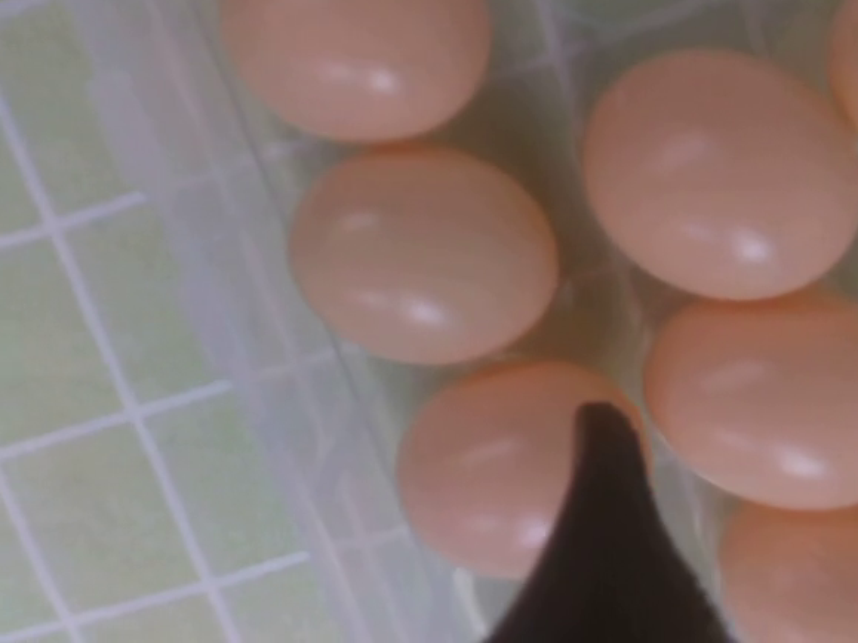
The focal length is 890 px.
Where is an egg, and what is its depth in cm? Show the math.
Pixel: (722, 172)
Edge pixels: (600, 101), (844, 251)
Size in pixels = √((844 − 600)² + (251 − 101)²) = 286 px
Real size ≈ 5.2 cm
Depth = focal length × real size / size in pixels = 890 × 5.2 / 286 = 16.2 cm
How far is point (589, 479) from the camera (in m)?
0.093
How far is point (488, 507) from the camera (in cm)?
17.1
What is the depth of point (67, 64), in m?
0.204
